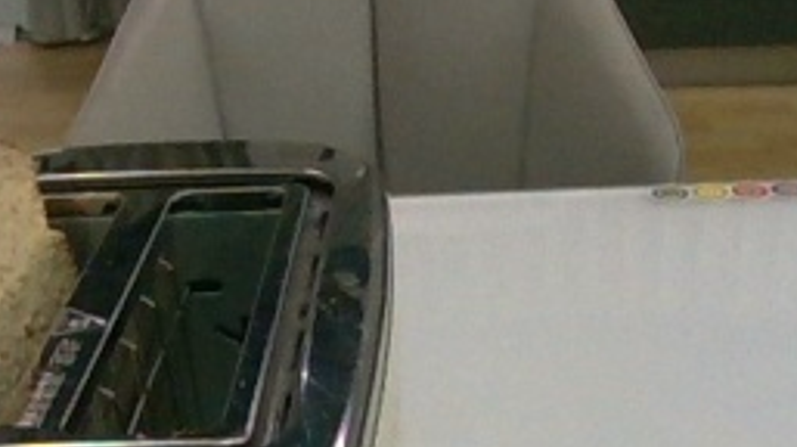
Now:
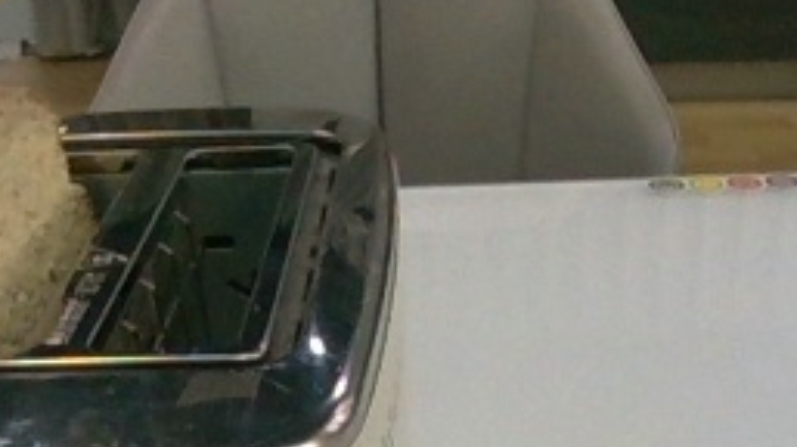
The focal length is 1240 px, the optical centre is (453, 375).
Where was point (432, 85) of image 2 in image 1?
[430, 86]
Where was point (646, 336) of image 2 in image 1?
[650, 357]
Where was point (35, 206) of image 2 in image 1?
[10, 259]
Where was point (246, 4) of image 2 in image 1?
[239, 4]
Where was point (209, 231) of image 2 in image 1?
[195, 275]
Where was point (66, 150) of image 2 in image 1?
[44, 193]
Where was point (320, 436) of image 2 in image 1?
out of view
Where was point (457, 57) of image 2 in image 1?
[455, 58]
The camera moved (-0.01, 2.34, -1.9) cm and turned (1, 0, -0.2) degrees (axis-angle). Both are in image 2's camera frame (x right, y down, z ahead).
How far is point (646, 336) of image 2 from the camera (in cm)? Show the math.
Same point in image 1: (650, 357)
Lens distortion: small
With the camera's turn undone = (650, 357) rotated by (-1, 0, 0.2) degrees = (650, 379)
Shift in y = 379 - 336 = 43 px
Pixels from centre = 379 - 375 = 4 px
Depth = (focal length × move down - pixels from centre × move ahead) / shift = (1240 × 2.34 - 4 × (-1.9)) / 43 = (2901.6 - (-7.6)) / 43 = 2909.2 / 43 = 67.7 cm
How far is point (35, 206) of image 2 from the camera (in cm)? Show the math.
Same point in image 1: (10, 259)
Lens distortion: small
With the camera's turn undone = (10, 259) rotated by (-1, 0, 0.2) degrees = (11, 279)
Shift in y = 279 - 206 = 73 px
Pixels from centre = 279 - 375 = -96 px
Depth = (focal length × move down - pixels from centre × move ahead) / shift = (1240 × 2.34 - (-96) × (-1.9)) / 73 = (2901.6 - 182.4) / 73 = 2719.2 / 73 = 37.2 cm
